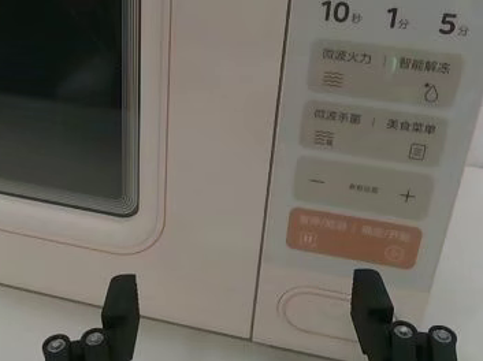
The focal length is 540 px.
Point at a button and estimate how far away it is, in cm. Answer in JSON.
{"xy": [359, 188], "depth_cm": 24.1}
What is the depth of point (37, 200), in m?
0.29
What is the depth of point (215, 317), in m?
0.29
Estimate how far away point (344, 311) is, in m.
0.27
